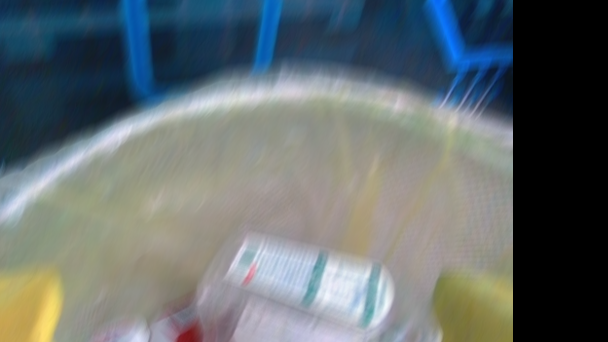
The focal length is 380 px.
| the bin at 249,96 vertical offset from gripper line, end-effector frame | 20 millimeters up. |
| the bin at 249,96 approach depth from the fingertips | 83 millimeters. |
